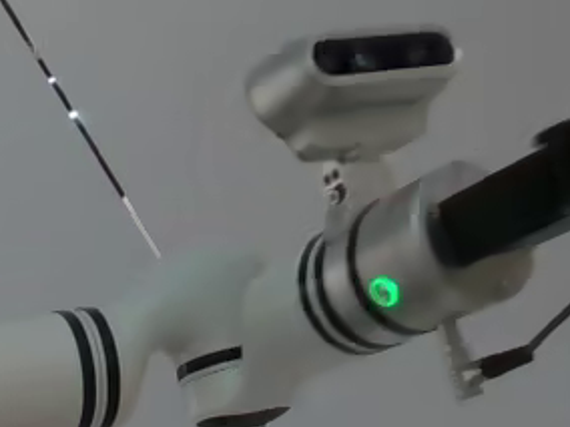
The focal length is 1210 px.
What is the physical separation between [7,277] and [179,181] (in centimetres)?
14.3

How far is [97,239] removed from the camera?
89.4cm

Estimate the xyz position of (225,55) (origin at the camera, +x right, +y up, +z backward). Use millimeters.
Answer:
(-45, 121, -922)

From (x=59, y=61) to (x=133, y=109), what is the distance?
0.212 feet

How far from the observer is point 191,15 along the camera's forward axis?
0.921m

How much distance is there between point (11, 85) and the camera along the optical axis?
35.15 inches

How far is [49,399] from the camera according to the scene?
51.6 cm

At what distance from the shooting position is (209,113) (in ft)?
3.008

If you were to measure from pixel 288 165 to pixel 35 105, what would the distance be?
0.632 ft

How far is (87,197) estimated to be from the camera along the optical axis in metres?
0.895

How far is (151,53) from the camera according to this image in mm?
913

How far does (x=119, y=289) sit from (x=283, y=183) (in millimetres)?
147

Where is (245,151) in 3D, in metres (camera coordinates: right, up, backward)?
(-0.030, 0.047, -0.918)

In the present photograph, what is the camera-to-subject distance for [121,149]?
0.903 metres

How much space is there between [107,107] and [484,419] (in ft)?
1.217

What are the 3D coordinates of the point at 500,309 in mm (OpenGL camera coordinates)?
(167, -74, -937)

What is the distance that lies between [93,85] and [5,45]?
2.74 inches

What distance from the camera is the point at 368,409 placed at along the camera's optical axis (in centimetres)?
91.8
